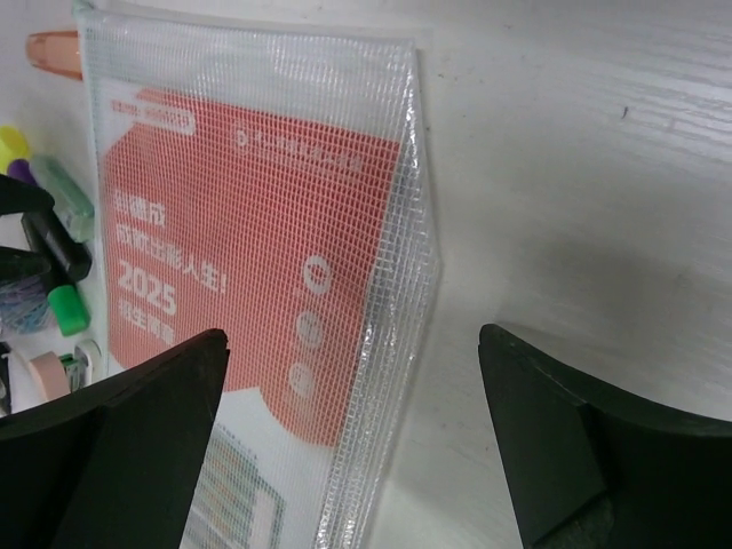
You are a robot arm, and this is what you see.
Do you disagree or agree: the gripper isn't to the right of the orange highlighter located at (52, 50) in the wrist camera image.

disagree

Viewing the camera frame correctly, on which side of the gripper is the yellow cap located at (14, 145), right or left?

left

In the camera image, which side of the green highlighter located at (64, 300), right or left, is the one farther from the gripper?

left

